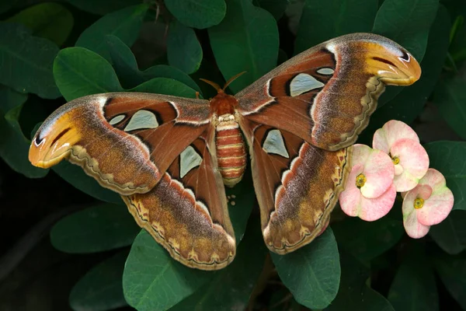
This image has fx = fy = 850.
A gripper closing on the flower cluster located at [395, 177] needs an opening of about 6.3 cm.
The estimated length of the atlas moth located at [218, 139] is 21.6 cm.
The longest measurement of the pink flower located at [369, 184] is around 3.9 cm.
